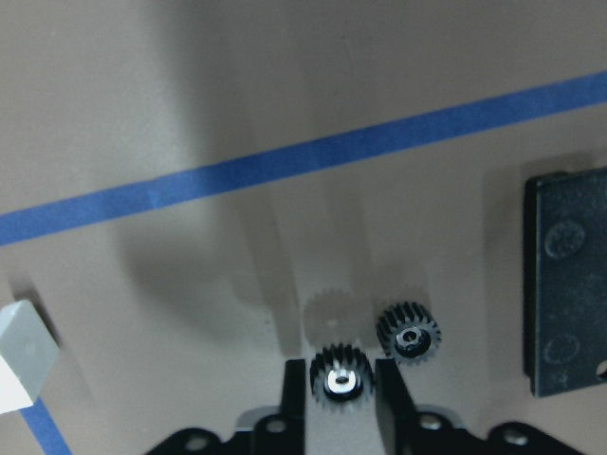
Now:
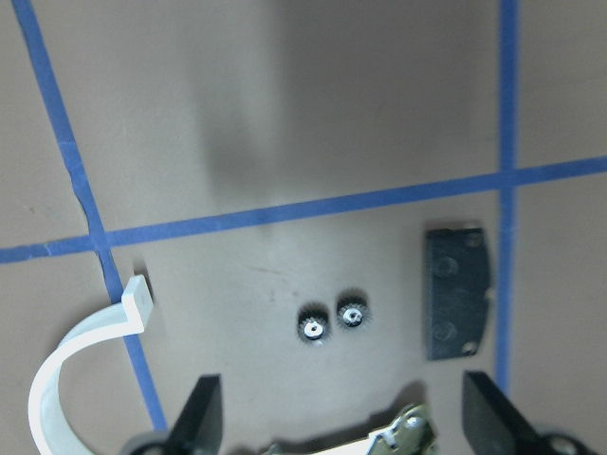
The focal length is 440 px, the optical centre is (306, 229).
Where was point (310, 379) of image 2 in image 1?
[339, 442]
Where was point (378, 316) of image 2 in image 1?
[450, 331]
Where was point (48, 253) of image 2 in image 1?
out of view
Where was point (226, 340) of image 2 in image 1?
[193, 396]
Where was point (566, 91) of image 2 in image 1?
out of view
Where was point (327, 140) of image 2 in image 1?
[342, 14]
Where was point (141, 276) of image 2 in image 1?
[24, 302]
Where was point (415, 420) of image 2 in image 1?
out of view
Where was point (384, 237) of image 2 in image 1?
[454, 195]
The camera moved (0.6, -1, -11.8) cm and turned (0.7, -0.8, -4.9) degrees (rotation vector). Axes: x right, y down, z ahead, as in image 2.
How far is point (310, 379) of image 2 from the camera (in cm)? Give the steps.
Same point in image 1: (339, 442)
Lens distortion: small
With the camera's turn undone = (339, 442) rotated by (-0.7, 0.8, 4.9) degrees = (327, 451)
Shift in y = 451 - 379 = 72 px
Pixels from centre = 451 - 229 = 222 px
Depth = (focal length × move down - pixels from centre × move ahead) / shift = (440 × (-1) - 222 × (-11.8)) / 72 = (-440 - (-2619.6)) / 72 = 2179.6 / 72 = 30.3 cm
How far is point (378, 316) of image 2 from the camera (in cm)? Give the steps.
Same point in image 1: (450, 331)
Lens distortion: small
With the camera's turn undone = (450, 331) rotated by (-0.7, 0.8, 4.9) degrees = (448, 349)
Shift in x = 448 - 378 = 70 px
Pixels from centre = 448 - 306 = 142 px
Depth = (focal length × move right - pixels from centre × move ahead) / shift = (440 × 0.6 - 142 × (-11.8)) / 70 = (264 - (-1675.6)) / 70 = 1939.6 / 70 = 27.7 cm
